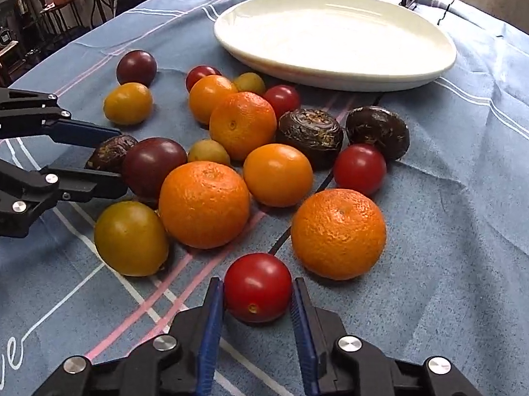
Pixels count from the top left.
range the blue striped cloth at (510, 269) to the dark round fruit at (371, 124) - 12 centimeters.
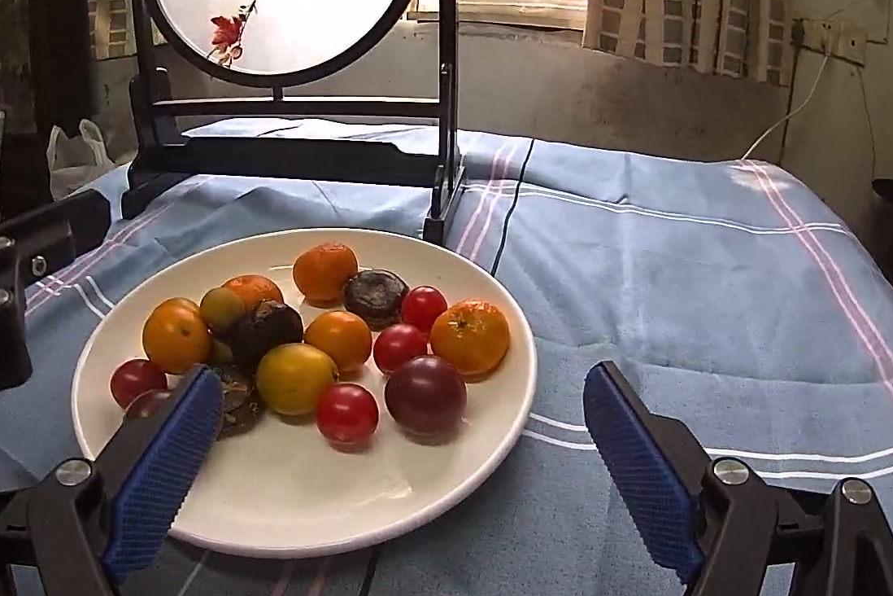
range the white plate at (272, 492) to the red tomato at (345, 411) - 5 centimeters.
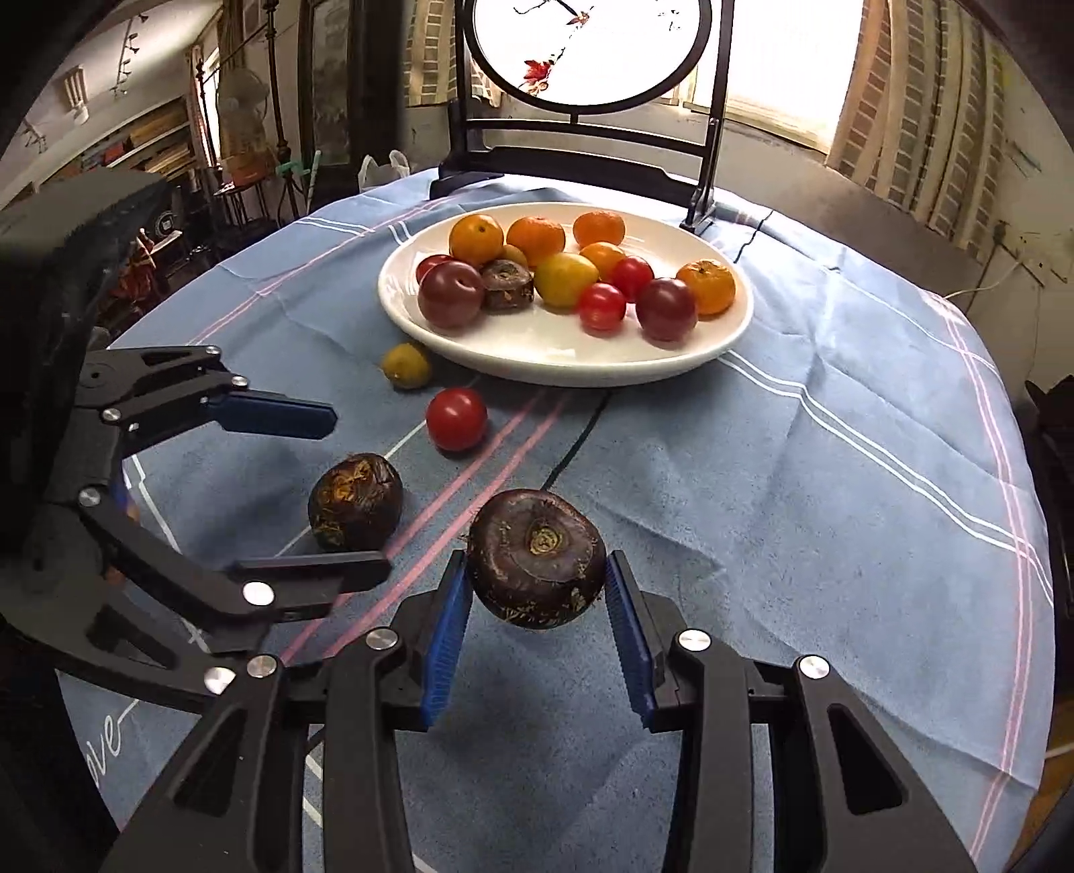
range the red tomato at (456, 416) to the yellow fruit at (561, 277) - 12 centimeters.
